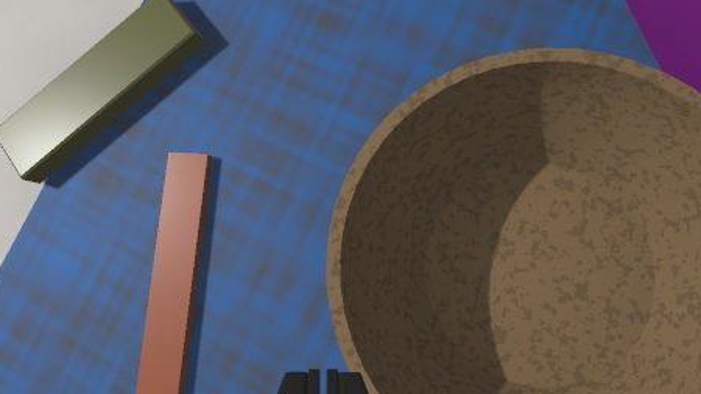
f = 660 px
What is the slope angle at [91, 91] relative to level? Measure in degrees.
0

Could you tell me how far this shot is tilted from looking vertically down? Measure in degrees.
12

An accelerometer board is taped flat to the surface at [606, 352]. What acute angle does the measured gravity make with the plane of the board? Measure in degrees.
90

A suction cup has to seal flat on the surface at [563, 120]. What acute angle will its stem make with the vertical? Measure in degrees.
62

